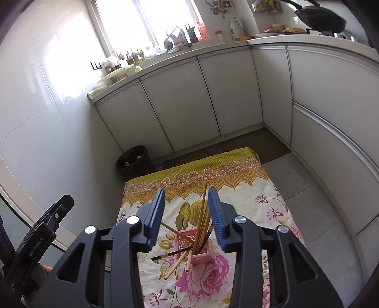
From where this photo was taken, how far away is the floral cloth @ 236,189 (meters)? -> 0.472 meters
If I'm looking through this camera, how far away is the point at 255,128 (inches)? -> 45.8 inches
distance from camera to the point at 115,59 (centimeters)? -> 113.4 centimeters
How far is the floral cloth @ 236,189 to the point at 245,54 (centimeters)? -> 91.0 centimeters
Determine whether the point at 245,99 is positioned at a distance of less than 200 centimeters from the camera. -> Yes
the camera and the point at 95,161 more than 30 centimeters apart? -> Yes
